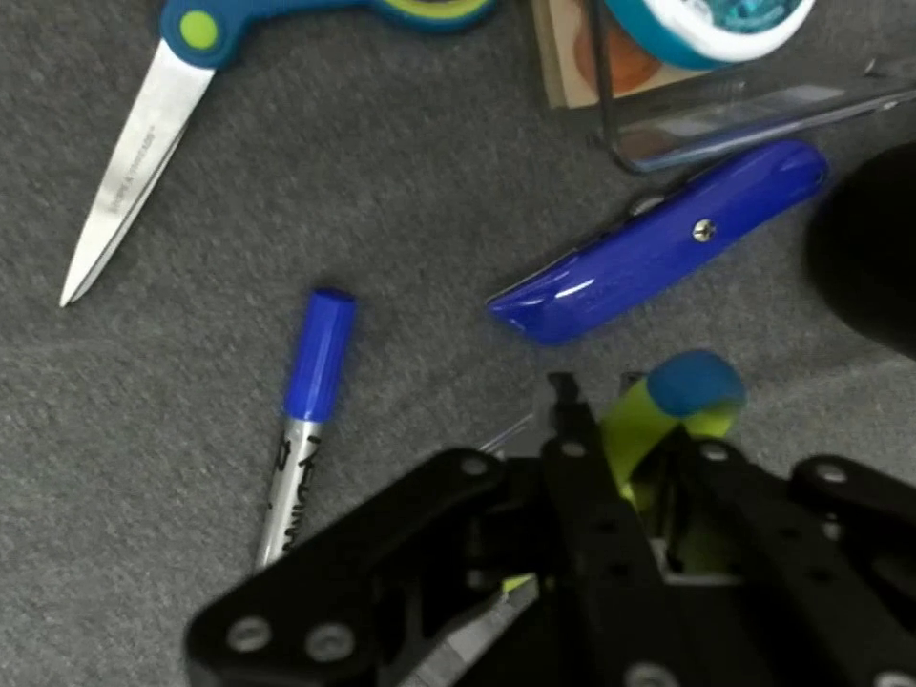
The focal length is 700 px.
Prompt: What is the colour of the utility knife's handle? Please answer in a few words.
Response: Glossy dark blue

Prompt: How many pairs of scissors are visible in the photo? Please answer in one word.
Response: One

Prompt: So how long's the blue utility knife @ 663,248? Answer in a sentence.
Response: The physical length of the blue utility knife @ 663,248 comes to roughly 13.0 cm.

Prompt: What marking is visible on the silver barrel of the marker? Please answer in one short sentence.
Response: The silver barrel bears black lettering along its length.

